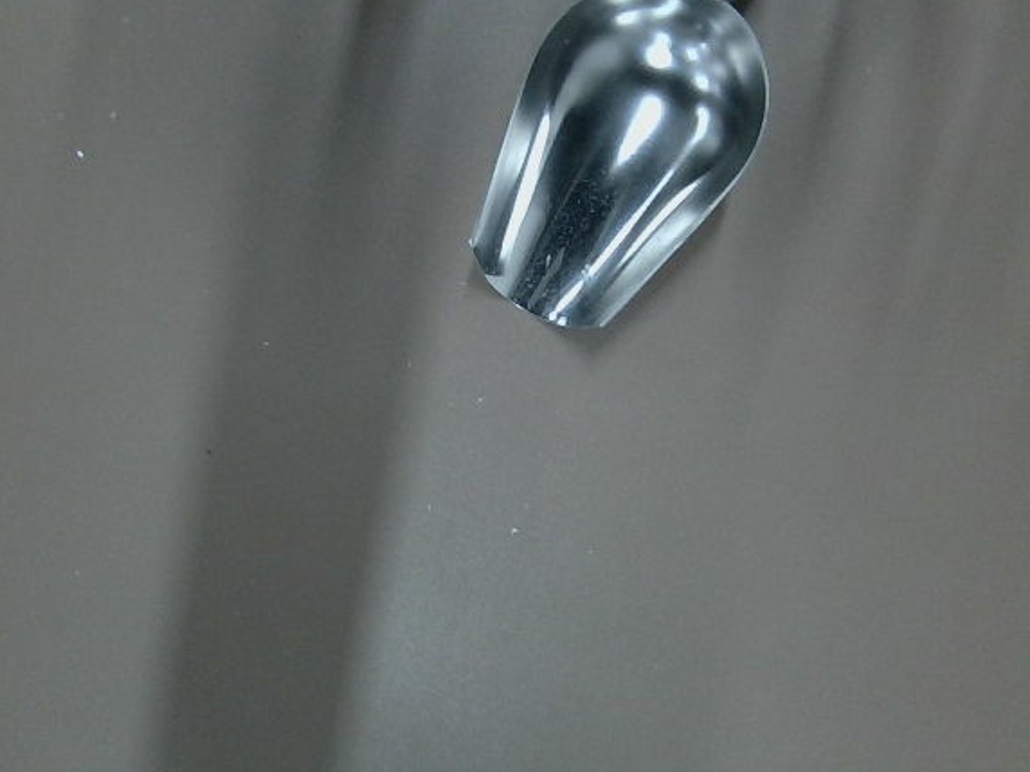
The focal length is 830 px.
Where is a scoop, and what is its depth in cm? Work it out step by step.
Location: (629, 152)
Opposite edges: (528, 70), (743, 169)
Span in the image = √((743 − 528)² + (169 − 70)²) = 237 px
Real span ≈ 9.8 cm
Distance from the camera = focal length × real span / span in the image = 830 × 9.8 / 237 = 34.3 cm
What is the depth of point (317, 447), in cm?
38.4
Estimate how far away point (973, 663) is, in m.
0.386
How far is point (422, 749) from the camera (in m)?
0.394
